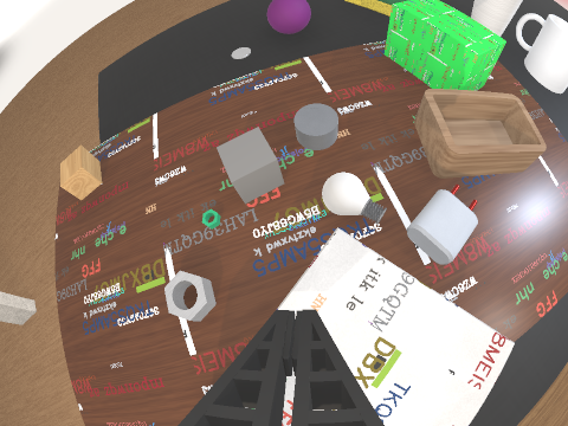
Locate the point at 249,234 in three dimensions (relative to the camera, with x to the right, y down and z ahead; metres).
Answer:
(-0.027, 0.017, 0.206)

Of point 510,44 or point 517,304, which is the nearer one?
point 517,304

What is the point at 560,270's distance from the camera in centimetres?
14.7

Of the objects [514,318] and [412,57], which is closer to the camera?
[514,318]

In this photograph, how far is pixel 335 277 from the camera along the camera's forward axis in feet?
0.349

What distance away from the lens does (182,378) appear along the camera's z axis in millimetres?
171

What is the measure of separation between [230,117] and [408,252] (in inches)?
8.05

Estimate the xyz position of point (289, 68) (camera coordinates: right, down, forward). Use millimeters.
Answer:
(2, -162, 275)

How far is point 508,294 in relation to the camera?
0.504 feet

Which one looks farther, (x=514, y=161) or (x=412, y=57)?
(x=412, y=57)

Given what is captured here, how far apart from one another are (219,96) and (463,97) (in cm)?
24.4

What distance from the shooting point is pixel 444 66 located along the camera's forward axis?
204 mm

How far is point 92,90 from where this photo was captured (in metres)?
1.761

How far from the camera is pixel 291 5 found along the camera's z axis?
25.8 centimetres

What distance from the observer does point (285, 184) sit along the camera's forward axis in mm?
218

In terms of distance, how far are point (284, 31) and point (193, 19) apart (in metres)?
0.214

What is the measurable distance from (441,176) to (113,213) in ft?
1.004
